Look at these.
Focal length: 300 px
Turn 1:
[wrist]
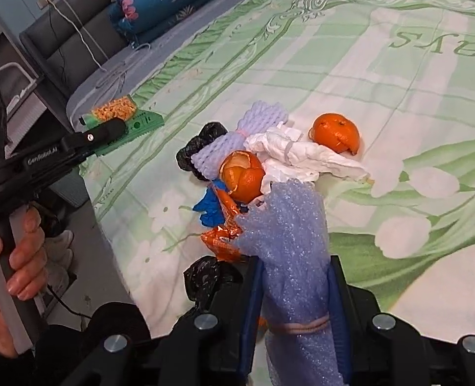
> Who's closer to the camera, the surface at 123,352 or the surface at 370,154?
the surface at 123,352
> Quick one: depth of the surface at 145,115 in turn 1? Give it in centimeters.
28.4cm
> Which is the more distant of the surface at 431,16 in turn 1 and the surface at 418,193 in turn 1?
the surface at 431,16 in turn 1
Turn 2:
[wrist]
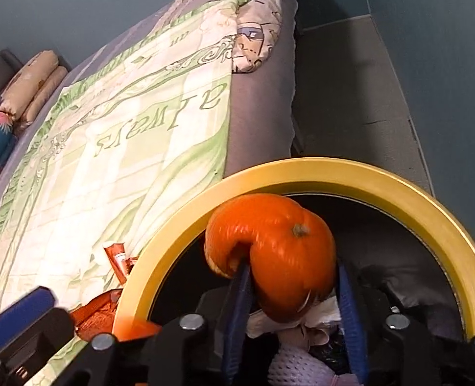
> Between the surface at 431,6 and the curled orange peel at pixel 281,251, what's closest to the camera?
the curled orange peel at pixel 281,251
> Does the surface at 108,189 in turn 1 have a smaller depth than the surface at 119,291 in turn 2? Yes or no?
no
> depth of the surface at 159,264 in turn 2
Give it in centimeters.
24.3cm
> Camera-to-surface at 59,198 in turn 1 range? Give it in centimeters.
170.5cm
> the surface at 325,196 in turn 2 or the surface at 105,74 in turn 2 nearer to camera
the surface at 325,196 in turn 2
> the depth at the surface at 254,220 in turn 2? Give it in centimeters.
11.2cm
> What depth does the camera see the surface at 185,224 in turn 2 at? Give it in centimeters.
25.0cm
